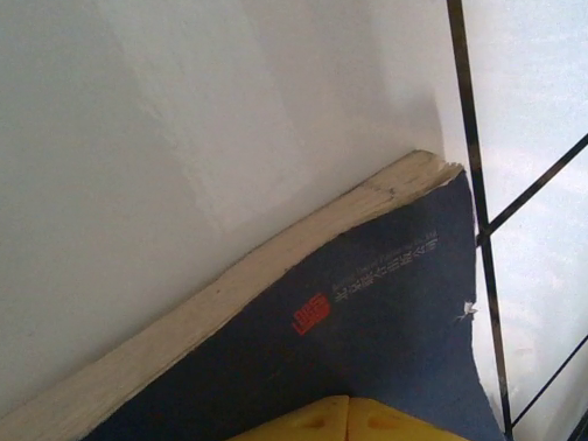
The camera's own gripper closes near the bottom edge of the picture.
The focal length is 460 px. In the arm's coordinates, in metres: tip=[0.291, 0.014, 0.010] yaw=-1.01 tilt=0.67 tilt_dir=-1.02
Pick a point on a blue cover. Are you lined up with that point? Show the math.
Blue cover: pixel (403, 309)
Spot straight below the gripper: (316, 401)
Offset right in the image ≈ 0.015 m
Offset up in the image ≈ 0.022 m
Image right, in the arm's axes = (cos(yaw), sin(yaw)) = (cos(-1.01), sin(-1.01)) = (0.532, -0.847)
Image up, in the arm's axes = (-sin(yaw), cos(yaw)) = (0.847, 0.532)
Move = offset right × image right + offset up × image up = 0.015 × (0.532, -0.847) + 0.022 × (0.847, 0.532) = (0.027, -0.001) m
Target = tip + move = (0.291, 0.014) + (0.027, -0.001) = (0.318, 0.013) m
Length of the move = √(0.027² + (-0.001)²) = 0.027 m
Lined up (within 0.02 m)? 0.027 ≥ 0.02, so no
